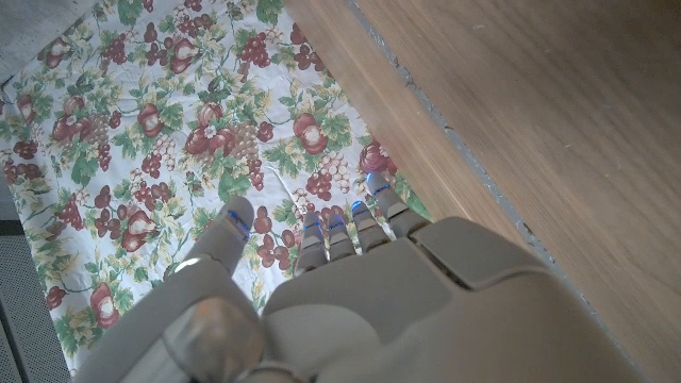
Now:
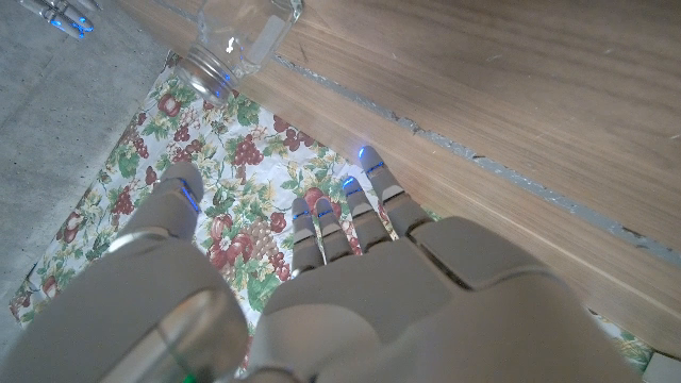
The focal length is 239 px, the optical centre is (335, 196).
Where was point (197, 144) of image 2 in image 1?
[207, 19]
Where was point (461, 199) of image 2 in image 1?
[428, 169]
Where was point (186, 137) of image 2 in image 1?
[197, 7]
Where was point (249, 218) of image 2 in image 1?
[239, 117]
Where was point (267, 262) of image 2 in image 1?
[245, 164]
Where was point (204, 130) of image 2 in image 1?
[218, 8]
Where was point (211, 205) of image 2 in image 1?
[206, 91]
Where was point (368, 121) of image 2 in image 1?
[374, 61]
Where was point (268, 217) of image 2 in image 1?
[257, 124]
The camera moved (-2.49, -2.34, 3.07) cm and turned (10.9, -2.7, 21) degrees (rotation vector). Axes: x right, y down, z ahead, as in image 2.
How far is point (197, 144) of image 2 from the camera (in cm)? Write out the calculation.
In image 1: (207, 19)
Lens distortion: small, but non-square pixels can throw off triangulation
Depth by eye ~ 66.0 cm
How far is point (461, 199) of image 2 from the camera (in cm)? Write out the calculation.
In image 1: (428, 169)
Lens distortion: small
Without the rotation = (428, 169) rotated by (-10.9, 2.7, -21) degrees = (432, 180)
Disparity in x = 432 - 461 = -29 px
Pixels from centre = 432 - 335 = 97 px
Depth = (focal length * move right - pixels from centre * move ahead) / disparity = (239 * (-2.49) - 97 * 3.07) / (-29) = (-595.11 - 297.79) / (-29) = -892.9 / (-29) = 30.8 cm
